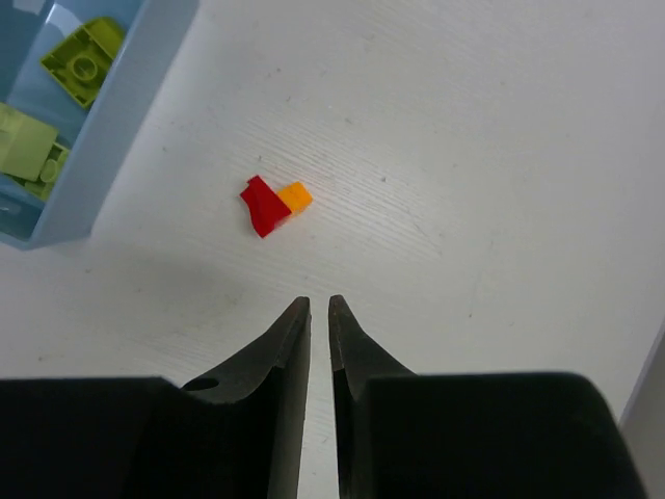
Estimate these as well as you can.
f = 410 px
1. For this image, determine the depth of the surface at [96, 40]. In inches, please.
About 8.7 in.
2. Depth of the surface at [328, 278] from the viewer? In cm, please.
About 28.9 cm.
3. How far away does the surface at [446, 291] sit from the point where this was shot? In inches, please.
About 12.1 in.
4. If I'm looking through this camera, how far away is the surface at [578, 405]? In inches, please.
About 1.3 in.
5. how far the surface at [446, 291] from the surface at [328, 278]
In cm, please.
About 9.1 cm.
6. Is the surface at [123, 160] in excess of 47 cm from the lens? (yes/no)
No.
